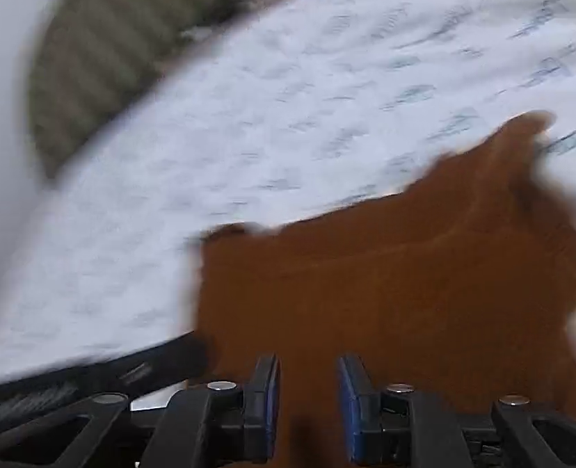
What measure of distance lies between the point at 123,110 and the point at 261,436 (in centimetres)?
132.6

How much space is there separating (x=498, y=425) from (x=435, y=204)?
187mm

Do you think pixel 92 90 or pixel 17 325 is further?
pixel 92 90

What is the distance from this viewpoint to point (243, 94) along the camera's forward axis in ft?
1.844

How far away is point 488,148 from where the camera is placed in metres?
0.251

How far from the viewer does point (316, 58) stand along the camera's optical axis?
496 millimetres

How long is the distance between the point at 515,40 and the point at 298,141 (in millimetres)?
189

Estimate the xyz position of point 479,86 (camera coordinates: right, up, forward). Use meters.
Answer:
(0.117, 0.092, 0.294)

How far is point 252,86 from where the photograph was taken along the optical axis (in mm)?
561

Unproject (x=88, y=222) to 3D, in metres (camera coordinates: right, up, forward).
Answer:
(-0.262, 0.015, 0.644)

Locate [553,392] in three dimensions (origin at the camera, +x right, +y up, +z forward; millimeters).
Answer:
(94, -56, 160)

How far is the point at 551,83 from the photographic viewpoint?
24.9 cm

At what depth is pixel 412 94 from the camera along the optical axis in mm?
342

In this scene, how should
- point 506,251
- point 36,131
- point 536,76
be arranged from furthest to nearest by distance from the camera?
point 36,131, point 536,76, point 506,251

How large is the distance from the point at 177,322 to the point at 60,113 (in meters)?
1.071

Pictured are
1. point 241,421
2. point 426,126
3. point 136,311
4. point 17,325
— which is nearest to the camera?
point 241,421

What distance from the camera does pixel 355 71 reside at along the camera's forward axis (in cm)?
42.2

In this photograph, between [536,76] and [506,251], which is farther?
[536,76]

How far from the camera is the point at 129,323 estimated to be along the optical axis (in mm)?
415

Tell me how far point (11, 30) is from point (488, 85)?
1.290 meters

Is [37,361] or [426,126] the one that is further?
[37,361]

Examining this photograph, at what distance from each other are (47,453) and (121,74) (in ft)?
4.395

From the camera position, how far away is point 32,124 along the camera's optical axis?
1.201 meters
